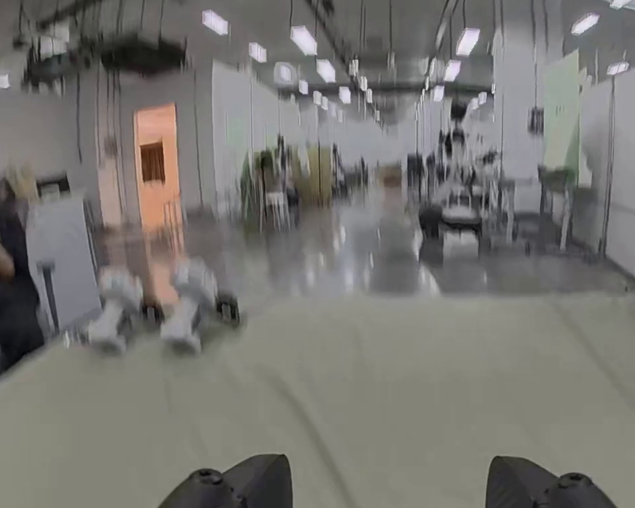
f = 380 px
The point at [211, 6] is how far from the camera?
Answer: Around 6.2 meters.
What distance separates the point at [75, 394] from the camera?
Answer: Around 0.6 meters.
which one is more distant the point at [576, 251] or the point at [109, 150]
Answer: The point at [109, 150].
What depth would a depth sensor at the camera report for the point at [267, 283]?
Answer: Around 3.2 meters.
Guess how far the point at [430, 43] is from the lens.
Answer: Around 6.6 meters.
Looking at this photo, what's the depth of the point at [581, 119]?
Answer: Around 3.3 meters.
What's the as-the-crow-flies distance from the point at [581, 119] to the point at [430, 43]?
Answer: Around 4.3 meters.
